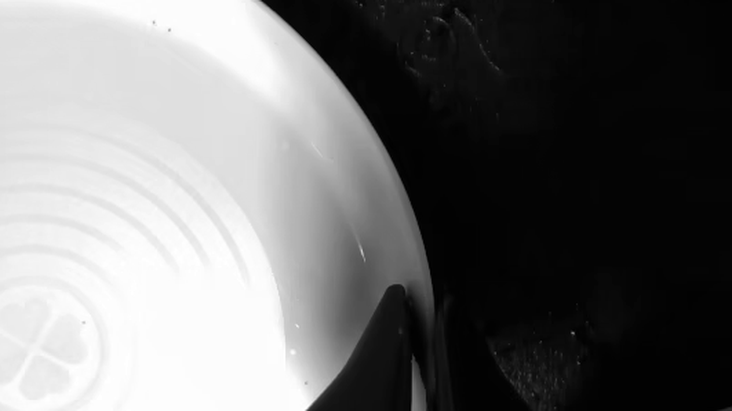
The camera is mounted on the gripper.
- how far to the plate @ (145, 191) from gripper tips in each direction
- 6.4 centimetres left / 2.2 centimetres up / 1.9 centimetres forward
